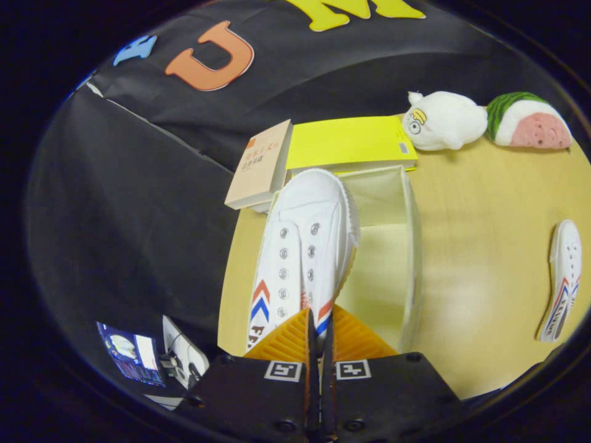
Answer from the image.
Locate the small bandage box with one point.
small bandage box not found
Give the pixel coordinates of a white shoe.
(x=303, y=246)
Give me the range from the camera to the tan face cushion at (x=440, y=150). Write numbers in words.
not in frame
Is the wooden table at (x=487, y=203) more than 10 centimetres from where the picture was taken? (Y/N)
Y
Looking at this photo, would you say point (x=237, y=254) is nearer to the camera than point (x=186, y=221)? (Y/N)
Y
